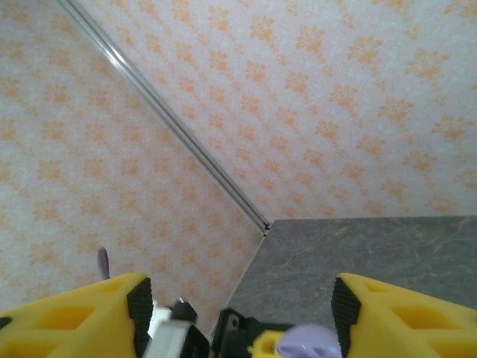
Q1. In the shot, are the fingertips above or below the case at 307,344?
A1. above

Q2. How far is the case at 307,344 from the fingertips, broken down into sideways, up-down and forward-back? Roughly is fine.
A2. 4 centimeters to the right, 10 centimeters down, 5 centimeters forward

